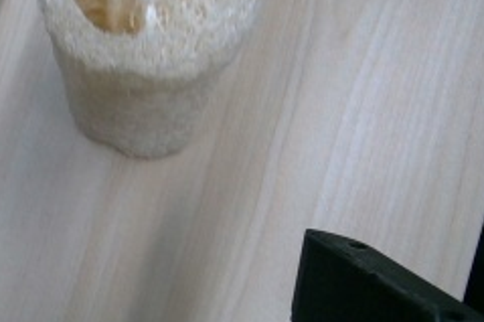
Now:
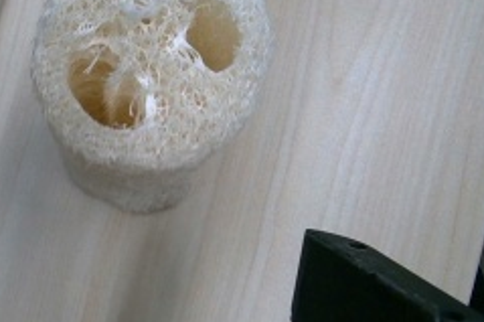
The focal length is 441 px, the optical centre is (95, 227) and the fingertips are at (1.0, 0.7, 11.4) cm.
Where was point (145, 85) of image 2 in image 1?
out of view
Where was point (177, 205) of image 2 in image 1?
[180, 152]
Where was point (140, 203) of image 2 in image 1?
[143, 143]
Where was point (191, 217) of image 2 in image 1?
[193, 165]
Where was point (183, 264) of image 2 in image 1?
[184, 213]
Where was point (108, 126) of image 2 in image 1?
[109, 33]
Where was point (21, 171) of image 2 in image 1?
[27, 117]
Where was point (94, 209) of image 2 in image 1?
[97, 155]
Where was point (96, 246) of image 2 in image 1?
[98, 191]
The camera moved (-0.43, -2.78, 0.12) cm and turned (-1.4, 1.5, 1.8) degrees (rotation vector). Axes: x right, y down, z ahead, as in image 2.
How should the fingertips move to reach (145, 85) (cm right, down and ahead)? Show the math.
Same point in image 1: out of view, so can't triangulate
Estimated depth ≈ 11.3 cm
Right of the camera = (x - centre x) * depth / focal length = (145 - 95) * 11.3 / 441 = 1.3 cm
Down from the camera = (y - centre y) * depth / focal length = (85 - 227) * 11.3 / 441 = -3.6 cm
From the fingertips = (right, down, depth) - fingertips = (1.3, -3.6, 11.3) - (1.0, 0.7, 11.4) = (0.3, -4.3, -0.1) cm
Between the fingers? no
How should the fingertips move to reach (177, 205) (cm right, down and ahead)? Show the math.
Same point in image 1: (180, 152)
Lens distortion: small
Without the rotation = (180, 152) rotated by (1.4, -1.5, -1.8) degrees = (166, 139)
Shift in y = 139 - 205 = -66 px
Pixels from centre = 139 - 227 = -88 px
Depth = (focal length * move down - pixels from centre * move ahead) / shift = (441 * (-2.78) - (-88) * 0.12) / (-66) = (-1225.98 - (-10.56)) / (-66) = -1215.42 / (-66) = 18.4 cm
Right of the camera = (x - centre x) * depth / focal length = (177 - 95) * 18.4 / 441 = 3.4 cm
Down from the camera = (y - centre y) * depth / focal length = (205 - 227) * 18.4 / 441 = -0.9 cm
From the fingertips = (right, down, depth) - fingertips = (3.4, -0.9, 18.4) - (1.0, 0.7, 11.4) = (2.4, -1.6, 7.0) cm
Between the fingers? no
